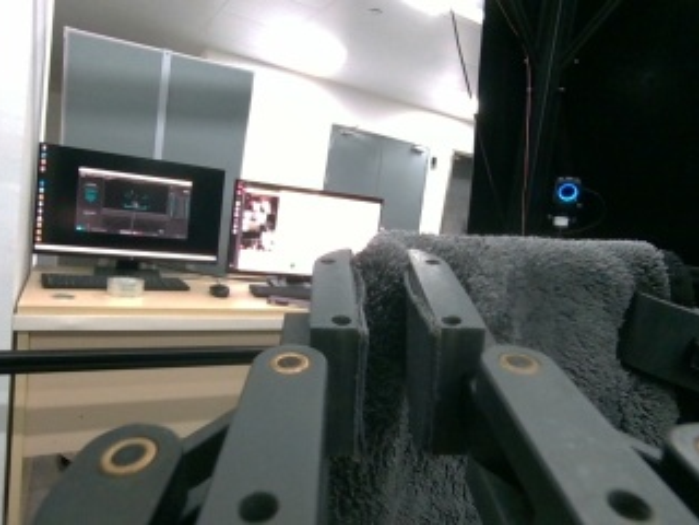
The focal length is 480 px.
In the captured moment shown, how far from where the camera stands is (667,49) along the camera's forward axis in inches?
51.67

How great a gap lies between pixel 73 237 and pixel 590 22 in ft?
5.722

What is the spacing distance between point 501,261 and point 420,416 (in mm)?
63

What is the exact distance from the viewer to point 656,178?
134.1cm

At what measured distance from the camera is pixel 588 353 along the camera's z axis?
15.5cm

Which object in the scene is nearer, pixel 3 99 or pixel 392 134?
pixel 3 99

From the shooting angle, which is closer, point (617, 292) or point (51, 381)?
point (617, 292)

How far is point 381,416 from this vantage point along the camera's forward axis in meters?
0.104

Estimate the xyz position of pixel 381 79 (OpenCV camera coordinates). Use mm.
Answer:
(295, -1736, 4518)

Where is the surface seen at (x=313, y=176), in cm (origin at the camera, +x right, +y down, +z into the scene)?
(-36.4, -85.7, 469.8)

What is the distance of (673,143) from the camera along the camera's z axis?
1306 millimetres

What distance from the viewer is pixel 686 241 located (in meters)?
1.279

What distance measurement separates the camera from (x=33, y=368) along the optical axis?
90.1 cm

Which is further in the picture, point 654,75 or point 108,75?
point 108,75

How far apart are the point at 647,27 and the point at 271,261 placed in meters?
1.402

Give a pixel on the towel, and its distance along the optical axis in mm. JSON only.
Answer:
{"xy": [540, 329], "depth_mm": 152}

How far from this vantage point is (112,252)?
1.600 m

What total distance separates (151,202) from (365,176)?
358.5 cm
